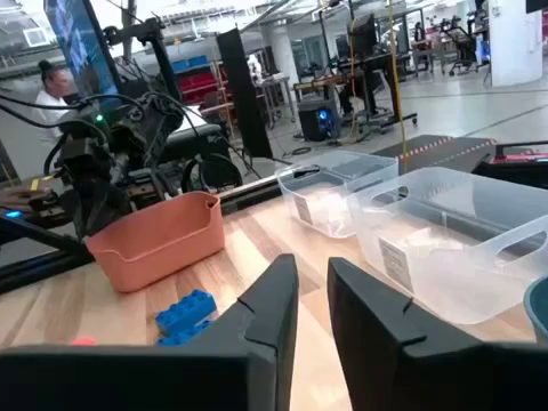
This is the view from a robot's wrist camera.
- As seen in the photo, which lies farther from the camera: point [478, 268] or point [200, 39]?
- Point [200, 39], by depth.
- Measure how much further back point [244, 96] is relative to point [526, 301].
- That's about 3.94 m.
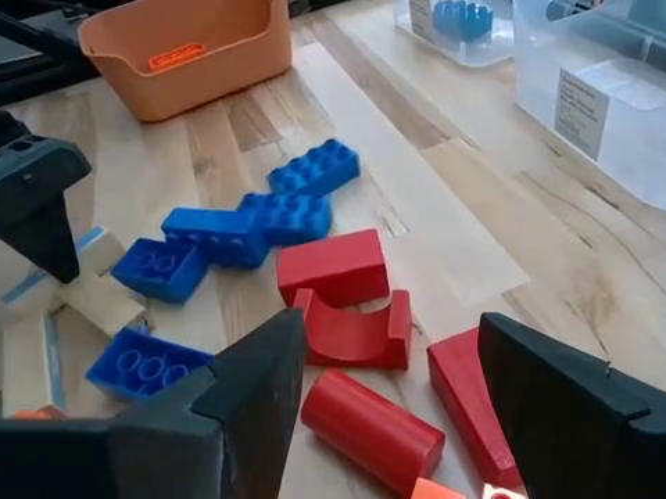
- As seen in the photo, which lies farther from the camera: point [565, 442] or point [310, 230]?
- Point [310, 230], by depth.
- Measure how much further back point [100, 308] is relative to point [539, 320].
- That's about 0.06 m.
